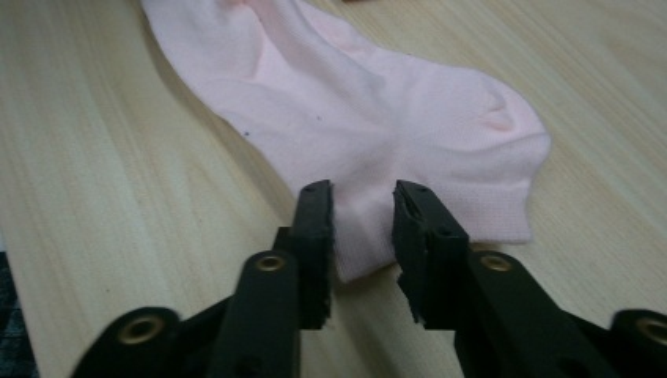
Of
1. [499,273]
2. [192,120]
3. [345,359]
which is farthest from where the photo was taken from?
[192,120]

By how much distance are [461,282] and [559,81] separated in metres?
0.116

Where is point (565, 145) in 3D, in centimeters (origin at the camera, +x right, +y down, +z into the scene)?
(8.8, -1.6, 12.9)

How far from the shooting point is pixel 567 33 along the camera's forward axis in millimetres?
149

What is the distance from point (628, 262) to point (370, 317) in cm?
8.9

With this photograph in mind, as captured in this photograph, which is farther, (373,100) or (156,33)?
(156,33)

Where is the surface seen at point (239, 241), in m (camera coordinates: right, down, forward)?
(-0.031, 0.018, 0.115)

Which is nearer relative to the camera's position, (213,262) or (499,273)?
(499,273)

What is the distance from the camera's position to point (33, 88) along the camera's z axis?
13.6 centimetres

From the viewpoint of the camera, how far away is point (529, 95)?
137 millimetres

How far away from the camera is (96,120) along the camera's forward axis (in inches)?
5.15

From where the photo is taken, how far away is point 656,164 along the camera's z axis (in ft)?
0.415

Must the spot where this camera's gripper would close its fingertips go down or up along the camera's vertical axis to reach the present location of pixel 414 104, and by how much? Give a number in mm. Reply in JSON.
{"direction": "up", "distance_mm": 36}

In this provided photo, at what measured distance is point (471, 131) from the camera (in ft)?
0.370

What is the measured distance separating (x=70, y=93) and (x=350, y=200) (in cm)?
12.2

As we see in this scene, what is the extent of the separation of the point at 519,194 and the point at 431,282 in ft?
0.173

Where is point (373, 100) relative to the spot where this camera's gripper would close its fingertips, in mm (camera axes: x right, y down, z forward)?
(5, -36, 0)

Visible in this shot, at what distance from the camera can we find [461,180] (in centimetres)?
10.2

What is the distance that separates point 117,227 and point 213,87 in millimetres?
58

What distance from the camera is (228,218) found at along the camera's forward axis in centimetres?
11.8

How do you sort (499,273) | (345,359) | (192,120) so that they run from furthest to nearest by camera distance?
(192,120) > (345,359) > (499,273)

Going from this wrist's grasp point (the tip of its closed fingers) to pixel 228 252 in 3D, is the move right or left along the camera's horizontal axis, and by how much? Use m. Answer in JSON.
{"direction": "left", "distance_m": 0.043}

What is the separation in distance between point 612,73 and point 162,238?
0.188 metres

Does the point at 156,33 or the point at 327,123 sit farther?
the point at 156,33

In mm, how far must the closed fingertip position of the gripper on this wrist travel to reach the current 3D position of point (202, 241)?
54

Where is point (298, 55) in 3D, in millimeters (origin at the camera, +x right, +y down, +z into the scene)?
(-13, -48, 124)

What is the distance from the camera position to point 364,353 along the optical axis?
103 millimetres
